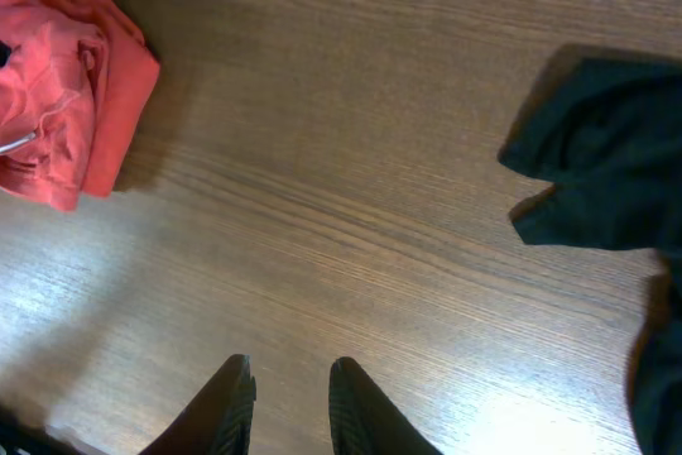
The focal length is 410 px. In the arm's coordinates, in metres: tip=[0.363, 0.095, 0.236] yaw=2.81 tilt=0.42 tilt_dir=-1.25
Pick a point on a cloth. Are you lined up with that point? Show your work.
Cloth: at (44, 111)
Where the gripper would land: (370, 242)
Offset right in the image ≈ -0.255 m
Offset up in the image ≈ 0.102 m
Image right, in the arm's axes = (cos(yaw), sin(yaw)) = (cos(2.81), sin(2.81)) = (-0.946, 0.326)
Image up, in the arm's axes = (-sin(yaw), cos(yaw)) = (-0.326, -0.946)
Move = offset right × image right + offset up × image up = -0.255 × (-0.946, 0.326) + 0.102 × (-0.326, -0.946) = (0.208, -0.180) m
New position = tip + move = (0.363, 0.095) + (0.208, -0.180) = (0.571, -0.085) m
Length of the move = √(0.208² + (-0.180)²) = 0.275 m
Lined up (within 0.02 m)? 0.275 ≥ 0.02, so no
